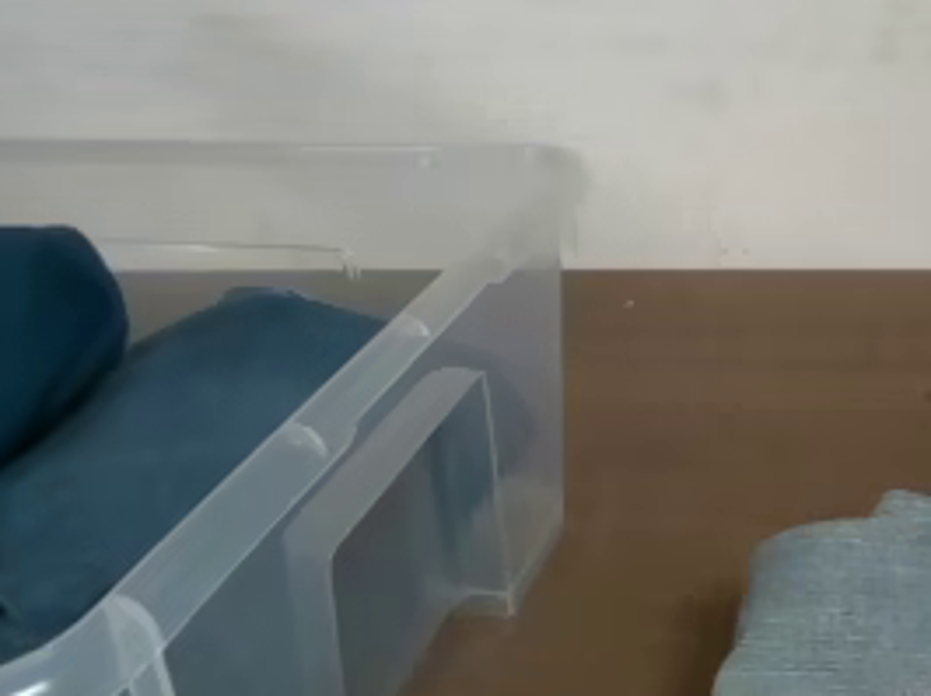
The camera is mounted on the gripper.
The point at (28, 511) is 6.9 cm above the table.
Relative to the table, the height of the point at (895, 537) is 6.9 cm.
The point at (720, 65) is 11.5 cm above the table.
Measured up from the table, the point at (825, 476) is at 0.0 cm.
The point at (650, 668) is 0.0 cm above the table.
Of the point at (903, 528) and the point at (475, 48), the point at (903, 528) is lower.
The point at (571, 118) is 9.0 cm above the table.
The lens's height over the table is 25.3 cm.
